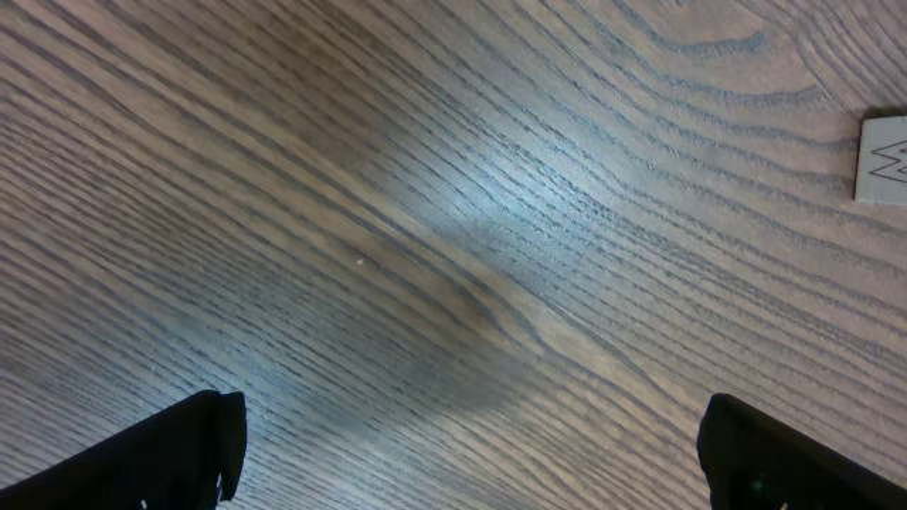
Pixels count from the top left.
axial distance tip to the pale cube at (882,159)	9.2 centimetres.
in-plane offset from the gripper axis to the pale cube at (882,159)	15.4 centimetres right, 3.1 centimetres up.
